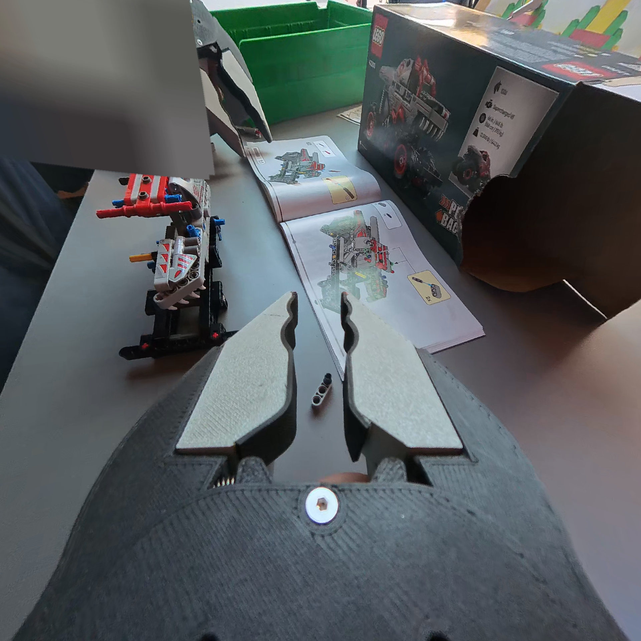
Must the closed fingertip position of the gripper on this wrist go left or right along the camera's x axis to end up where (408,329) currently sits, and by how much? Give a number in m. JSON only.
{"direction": "right", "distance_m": 0.074}

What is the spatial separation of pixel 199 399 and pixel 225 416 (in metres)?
0.01

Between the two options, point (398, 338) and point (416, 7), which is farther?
point (416, 7)

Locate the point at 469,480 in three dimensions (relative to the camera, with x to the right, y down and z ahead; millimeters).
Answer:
(32, 34, 58)

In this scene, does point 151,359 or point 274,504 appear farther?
point 151,359

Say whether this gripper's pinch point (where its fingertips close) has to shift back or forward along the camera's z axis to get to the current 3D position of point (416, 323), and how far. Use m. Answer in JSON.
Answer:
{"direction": "forward", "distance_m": 0.075}

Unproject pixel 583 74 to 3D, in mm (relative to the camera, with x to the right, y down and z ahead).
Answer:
(153, -143, 157)

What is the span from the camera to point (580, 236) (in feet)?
0.74

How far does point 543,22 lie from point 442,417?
1.423 feet

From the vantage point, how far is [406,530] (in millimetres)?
47

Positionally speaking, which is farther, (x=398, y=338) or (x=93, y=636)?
(x=398, y=338)

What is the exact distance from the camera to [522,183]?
9.78 inches

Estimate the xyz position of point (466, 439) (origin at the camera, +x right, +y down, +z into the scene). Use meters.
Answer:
(0.036, 0.029, 0.066)

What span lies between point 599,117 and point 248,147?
14.73 inches

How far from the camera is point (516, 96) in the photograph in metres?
0.18

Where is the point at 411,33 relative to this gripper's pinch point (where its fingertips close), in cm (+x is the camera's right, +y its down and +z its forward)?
(8.3, -24.7, 9.2)

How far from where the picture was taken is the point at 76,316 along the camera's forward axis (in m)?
0.23

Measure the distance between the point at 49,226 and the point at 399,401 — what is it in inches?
16.22

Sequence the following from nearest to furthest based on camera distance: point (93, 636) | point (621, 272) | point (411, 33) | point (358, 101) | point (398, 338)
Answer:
point (93, 636) → point (398, 338) → point (621, 272) → point (411, 33) → point (358, 101)

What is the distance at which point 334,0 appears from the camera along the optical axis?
0.51 meters

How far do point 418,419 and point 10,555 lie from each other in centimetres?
22.5

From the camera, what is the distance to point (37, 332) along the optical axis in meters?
0.22

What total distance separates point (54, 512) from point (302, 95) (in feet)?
1.85

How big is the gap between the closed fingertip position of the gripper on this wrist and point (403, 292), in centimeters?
12.2

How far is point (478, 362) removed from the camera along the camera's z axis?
0.21 meters

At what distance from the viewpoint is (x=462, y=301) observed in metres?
0.24

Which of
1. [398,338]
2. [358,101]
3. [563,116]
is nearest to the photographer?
[398,338]
